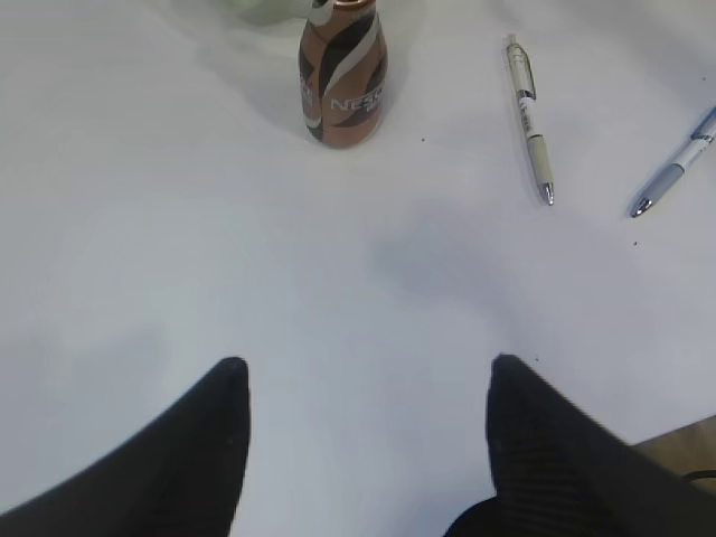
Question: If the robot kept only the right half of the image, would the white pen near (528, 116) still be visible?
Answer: yes

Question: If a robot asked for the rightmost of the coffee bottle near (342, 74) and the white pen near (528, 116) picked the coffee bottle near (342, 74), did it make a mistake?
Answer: yes

